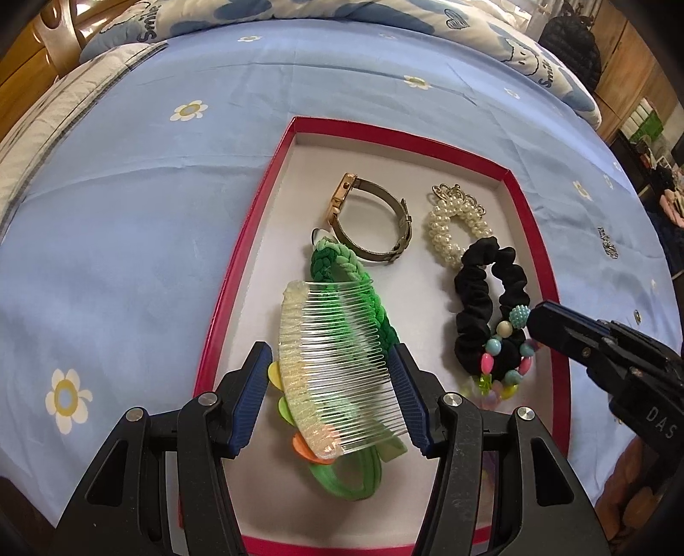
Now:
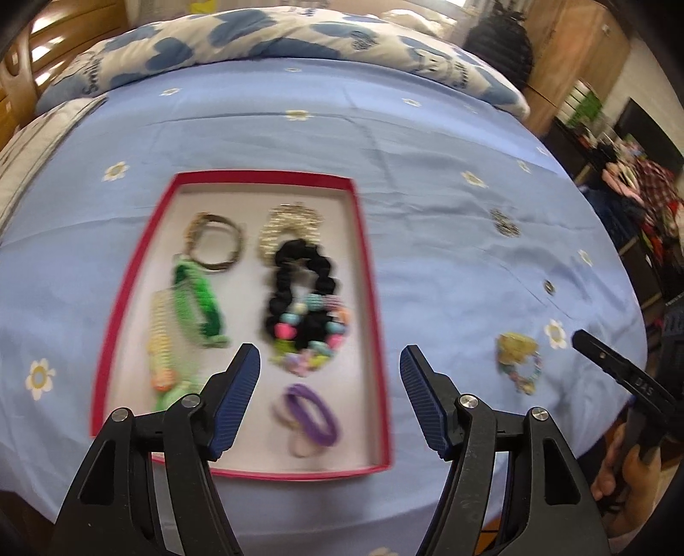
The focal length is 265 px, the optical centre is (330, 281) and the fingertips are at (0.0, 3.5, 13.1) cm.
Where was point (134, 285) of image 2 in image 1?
[246, 264]
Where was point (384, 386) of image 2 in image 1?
[569, 428]
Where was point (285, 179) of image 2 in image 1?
[434, 152]
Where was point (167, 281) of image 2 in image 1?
[297, 267]
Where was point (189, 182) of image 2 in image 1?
[308, 131]
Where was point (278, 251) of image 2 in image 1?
[468, 249]
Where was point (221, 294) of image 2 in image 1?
[385, 297]
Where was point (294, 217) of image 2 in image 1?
[462, 204]
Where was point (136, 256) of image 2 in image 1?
[248, 220]
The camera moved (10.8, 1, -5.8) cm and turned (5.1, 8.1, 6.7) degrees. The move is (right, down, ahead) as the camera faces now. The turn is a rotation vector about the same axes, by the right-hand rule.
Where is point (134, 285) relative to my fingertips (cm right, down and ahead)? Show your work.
Match in image 1: (246, 264)
Lens distortion: too large to triangulate
Estimated depth ≈ 19.0 cm
Right of the camera ≈ -17.6 cm
Down from the camera ≈ 0.3 cm
From the fingertips = (right, down, depth) - fingertips = (-17.6, 0.3, 19.0) - (0.0, 3.5, 13.1) = (-17.6, -3.2, 5.9) cm
If I closed now, would that point be between the fingertips? no
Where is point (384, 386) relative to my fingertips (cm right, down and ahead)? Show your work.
Match in image 1: (569, 428)
Lens distortion: too large to triangulate
Estimated depth ≈ 16.8 cm
Right of the camera ≈ 3.7 cm
Down from the camera ≈ 7.1 cm
From the fingertips = (right, down, depth) - fingertips = (3.7, 7.1, 16.8) - (0.0, 3.5, 13.1) = (3.7, 3.6, 3.7) cm
If I closed now, would that point be between the fingertips? no
